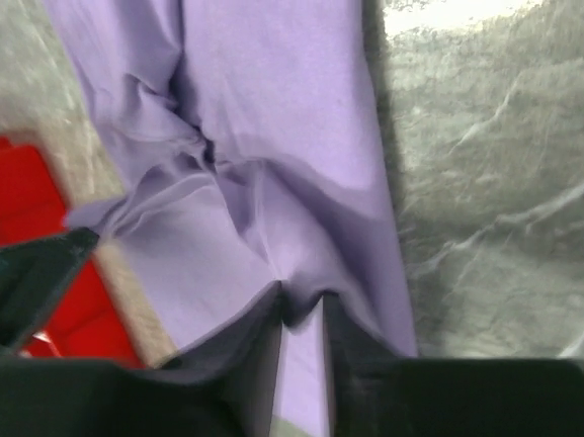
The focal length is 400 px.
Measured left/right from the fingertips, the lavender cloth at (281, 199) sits 1.0 centimeters left.
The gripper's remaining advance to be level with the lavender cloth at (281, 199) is 4.9 centimeters.
